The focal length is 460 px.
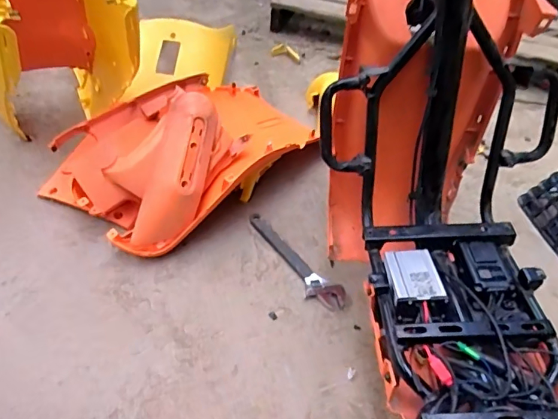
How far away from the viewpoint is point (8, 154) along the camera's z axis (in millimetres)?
1130

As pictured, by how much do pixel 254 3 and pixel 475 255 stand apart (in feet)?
5.481

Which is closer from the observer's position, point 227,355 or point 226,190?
point 227,355

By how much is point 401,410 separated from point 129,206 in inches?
26.35

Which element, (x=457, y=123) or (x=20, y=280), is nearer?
(x=457, y=123)

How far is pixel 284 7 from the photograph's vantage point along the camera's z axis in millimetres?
1745

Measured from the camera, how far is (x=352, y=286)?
0.946m

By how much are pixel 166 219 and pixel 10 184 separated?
0.424 m

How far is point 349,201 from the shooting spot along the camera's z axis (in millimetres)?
876

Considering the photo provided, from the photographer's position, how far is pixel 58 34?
1.113 m

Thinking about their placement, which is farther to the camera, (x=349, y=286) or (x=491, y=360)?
(x=349, y=286)

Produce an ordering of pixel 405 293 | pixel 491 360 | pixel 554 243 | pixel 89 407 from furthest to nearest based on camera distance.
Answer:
1. pixel 554 243
2. pixel 89 407
3. pixel 405 293
4. pixel 491 360

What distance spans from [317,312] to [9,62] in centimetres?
71.5

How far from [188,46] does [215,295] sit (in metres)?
0.743

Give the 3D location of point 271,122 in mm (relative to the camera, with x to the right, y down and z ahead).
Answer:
(-20, -233, 1235)

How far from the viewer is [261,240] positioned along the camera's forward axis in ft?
3.305

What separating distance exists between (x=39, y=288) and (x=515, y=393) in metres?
0.803

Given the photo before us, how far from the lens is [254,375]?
2.583ft

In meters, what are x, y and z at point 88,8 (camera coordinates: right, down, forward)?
(-0.433, -0.458, 1.050)

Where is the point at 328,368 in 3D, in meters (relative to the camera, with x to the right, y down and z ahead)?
(0.087, 0.278, 0.808)

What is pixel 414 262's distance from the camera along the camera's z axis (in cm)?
69.0

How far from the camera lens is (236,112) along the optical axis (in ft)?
3.982

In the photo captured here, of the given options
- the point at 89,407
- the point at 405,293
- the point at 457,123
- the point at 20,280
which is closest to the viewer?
the point at 405,293
